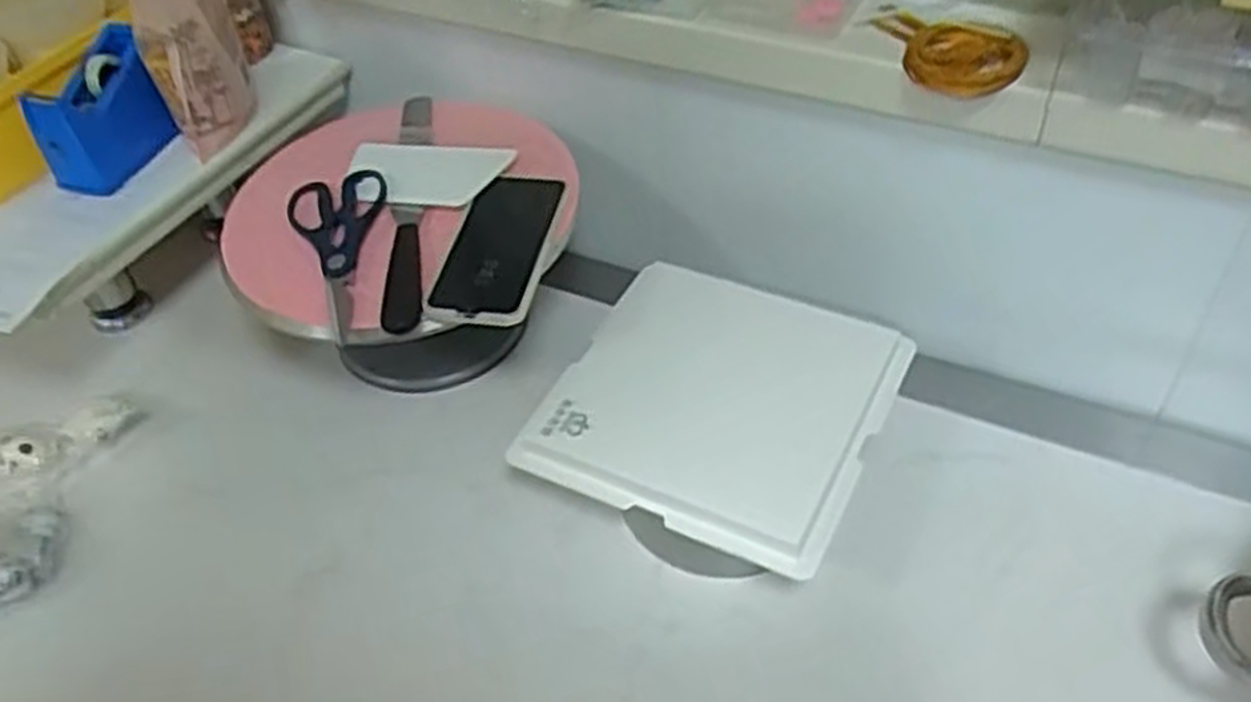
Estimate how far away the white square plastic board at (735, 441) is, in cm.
77.3
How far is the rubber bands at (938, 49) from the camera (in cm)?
71.7
